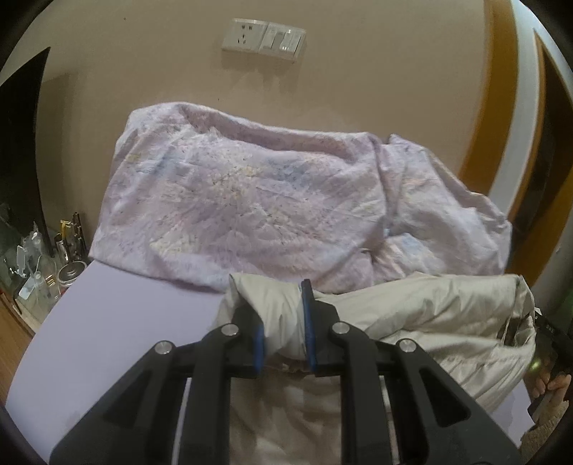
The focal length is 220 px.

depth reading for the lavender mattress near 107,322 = 0.232 m
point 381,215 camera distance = 0.390 m
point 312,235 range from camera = 0.373 m
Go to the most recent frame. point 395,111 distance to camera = 0.402 m
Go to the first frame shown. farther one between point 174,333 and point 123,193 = point 123,193
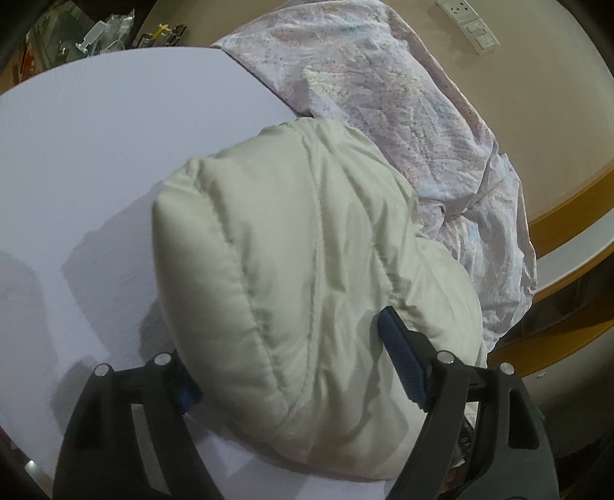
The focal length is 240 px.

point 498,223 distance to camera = 0.432 m
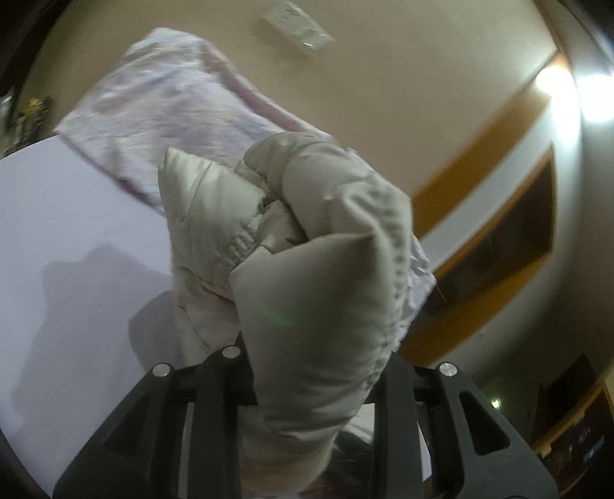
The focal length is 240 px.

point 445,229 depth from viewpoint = 0.800 m
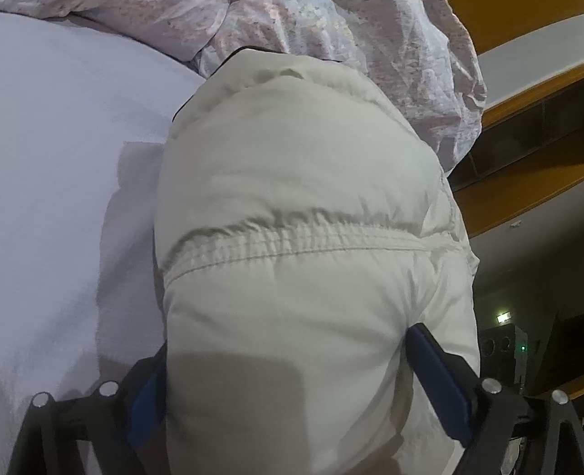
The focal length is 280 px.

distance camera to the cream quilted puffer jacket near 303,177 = 0.095 m
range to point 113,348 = 0.104 m
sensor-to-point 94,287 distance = 0.107 m
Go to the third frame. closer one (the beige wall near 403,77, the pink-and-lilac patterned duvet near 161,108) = the pink-and-lilac patterned duvet
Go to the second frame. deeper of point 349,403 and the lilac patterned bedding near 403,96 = the lilac patterned bedding near 403,96
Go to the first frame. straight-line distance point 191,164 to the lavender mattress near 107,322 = 0.292 m
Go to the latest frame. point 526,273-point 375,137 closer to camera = point 375,137
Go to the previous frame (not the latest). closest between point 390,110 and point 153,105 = point 153,105
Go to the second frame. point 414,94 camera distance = 0.316 m
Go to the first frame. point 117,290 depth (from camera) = 0.286 m
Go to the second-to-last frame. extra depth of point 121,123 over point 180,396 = 0.228 m
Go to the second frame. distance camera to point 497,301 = 0.489 m
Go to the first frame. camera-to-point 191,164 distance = 0.330 m
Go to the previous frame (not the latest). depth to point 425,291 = 0.856 m
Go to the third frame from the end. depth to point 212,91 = 0.211 m
